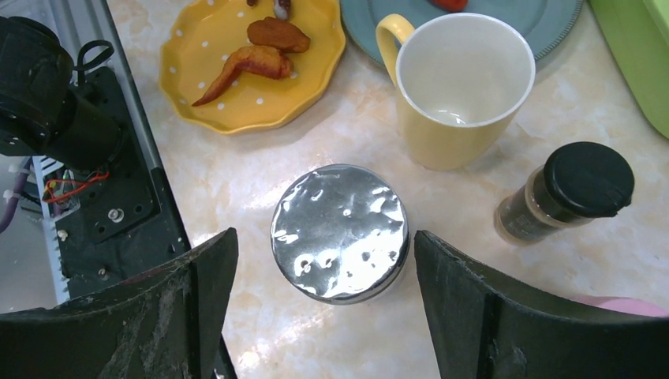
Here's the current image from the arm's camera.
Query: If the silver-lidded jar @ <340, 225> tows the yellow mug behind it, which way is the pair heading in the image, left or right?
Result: left
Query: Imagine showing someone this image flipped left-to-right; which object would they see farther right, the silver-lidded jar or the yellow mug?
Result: the silver-lidded jar
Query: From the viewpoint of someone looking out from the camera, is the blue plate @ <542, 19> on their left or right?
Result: right
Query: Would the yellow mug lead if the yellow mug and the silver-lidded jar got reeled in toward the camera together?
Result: no
